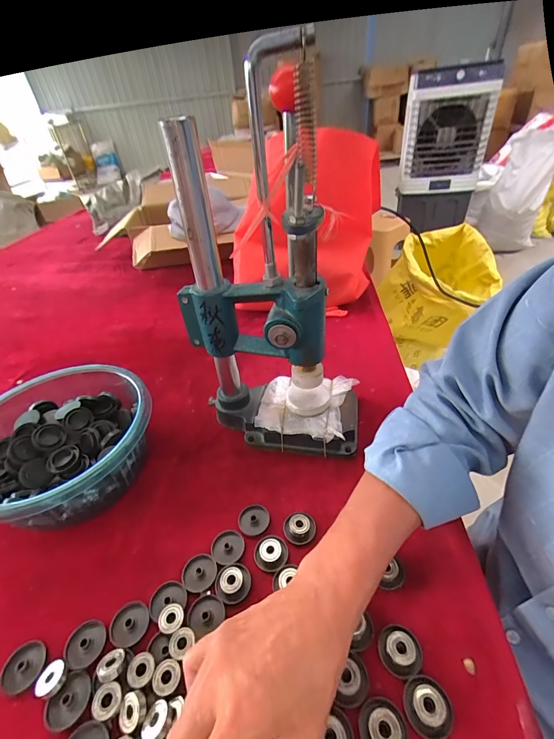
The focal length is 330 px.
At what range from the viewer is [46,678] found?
0.876 ft

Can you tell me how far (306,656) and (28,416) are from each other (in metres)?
0.416

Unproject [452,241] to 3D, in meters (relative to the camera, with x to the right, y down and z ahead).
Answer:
(0.621, -0.454, 1.178)

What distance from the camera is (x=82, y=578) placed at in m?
0.329

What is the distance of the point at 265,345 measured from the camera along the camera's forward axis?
399mm

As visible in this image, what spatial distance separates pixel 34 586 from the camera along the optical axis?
0.328 metres

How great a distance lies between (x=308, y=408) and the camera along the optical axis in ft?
1.384

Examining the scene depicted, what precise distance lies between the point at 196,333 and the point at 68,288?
729 mm

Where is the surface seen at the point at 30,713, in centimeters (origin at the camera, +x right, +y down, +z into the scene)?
(-19.1, 26.7, 25.8)

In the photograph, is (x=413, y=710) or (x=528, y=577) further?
(x=528, y=577)

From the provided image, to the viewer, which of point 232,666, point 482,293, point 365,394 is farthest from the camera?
point 482,293

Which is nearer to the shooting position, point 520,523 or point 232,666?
point 232,666

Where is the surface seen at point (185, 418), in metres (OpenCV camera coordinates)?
(-0.137, 0.073, 0.498)

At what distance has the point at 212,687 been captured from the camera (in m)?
0.195

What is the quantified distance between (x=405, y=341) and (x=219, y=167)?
40.31 inches

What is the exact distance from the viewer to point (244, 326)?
0.673 meters

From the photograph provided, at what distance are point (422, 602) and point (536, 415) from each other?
19.2 centimetres

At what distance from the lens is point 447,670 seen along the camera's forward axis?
26.1cm

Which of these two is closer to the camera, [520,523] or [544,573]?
[544,573]

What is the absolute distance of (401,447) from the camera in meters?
0.298

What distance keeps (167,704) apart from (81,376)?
0.382 meters

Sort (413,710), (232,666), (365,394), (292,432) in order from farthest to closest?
(365,394) → (292,432) → (413,710) → (232,666)

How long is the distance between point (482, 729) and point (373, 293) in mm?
645
